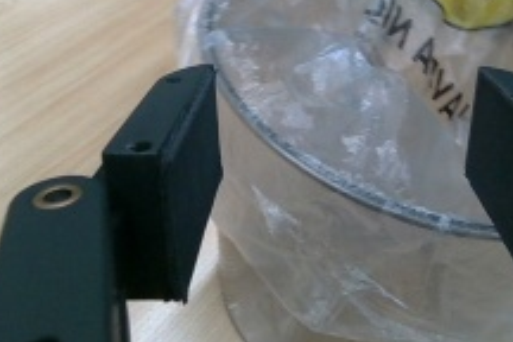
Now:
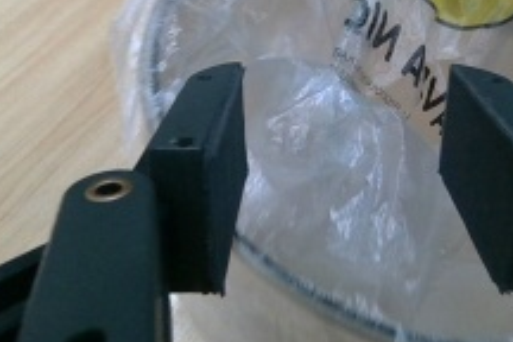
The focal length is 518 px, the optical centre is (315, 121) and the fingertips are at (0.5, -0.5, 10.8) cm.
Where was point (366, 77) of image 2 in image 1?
[382, 59]
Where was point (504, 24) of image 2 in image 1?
[504, 28]
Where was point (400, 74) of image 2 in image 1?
[411, 61]
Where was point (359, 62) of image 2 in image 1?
[376, 44]
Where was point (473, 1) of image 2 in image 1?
[477, 7]
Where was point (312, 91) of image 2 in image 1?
[332, 50]
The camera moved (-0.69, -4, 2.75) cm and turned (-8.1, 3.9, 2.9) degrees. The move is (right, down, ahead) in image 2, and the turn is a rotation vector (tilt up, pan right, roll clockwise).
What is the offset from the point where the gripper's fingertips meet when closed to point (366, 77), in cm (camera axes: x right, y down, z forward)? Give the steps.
Same point in image 1: (382, 59)
Lens distortion: small
Corrected for the turn = (382, 59) rotated by (8.1, -3.9, -2.9) degrees = (343, -19)
Disparity in y = -19 - 77 = -96 px
Pixels from centre = -19 - 121 = -140 px
Depth = (focal length × move down - pixels from centre × move ahead) / disparity = (518 × (-4) - (-140) × 2.75) / (-96) = (-2072 - (-385)) / (-96) = -1687 / (-96) = 17.6 cm
Right of the camera = (x - centre x) × depth / focal length = (366 - 315) × 17.6 / 518 = 1.7 cm
Down from the camera = (y - centre y) × depth / focal length = (77 - 121) × 17.6 / 518 = -1.5 cm
From the fingertips = (right, down, depth) - fingertips = (1.7, -1.5, 17.6) - (0.5, -0.5, 10.8) = (1.2, -1.0, 6.8) cm
Would closing now pinch that exact spot? no
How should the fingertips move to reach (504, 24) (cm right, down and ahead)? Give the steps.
Same point in image 1: (504, 28)
Lens distortion: small
Corrected for the turn = (504, 28) rotated by (8.1, -3.9, -2.9) degrees = (464, -56)
Disparity in y = -56 - 24 = -80 px
Pixels from centre = -56 - 121 = -177 px
Depth = (focal length × move down - pixels from centre × move ahead) / disparity = (518 × (-4) - (-177) × 2.75) / (-80) = (-2072 - (-486.75)) / (-80) = -1585.25 / (-80) = 19.8 cm
Right of the camera = (x - centre x) × depth / focal length = (504 - 315) × 19.8 / 518 = 7.2 cm
Down from the camera = (y - centre y) × depth / focal length = (24 - 121) × 19.8 / 518 = -3.7 cm
From the fingertips = (right, down, depth) - fingertips = (7.2, -3.7, 19.8) - (0.5, -0.5, 10.8) = (6.7, -3.2, 9.0) cm
Would closing now pinch that exact spot? no
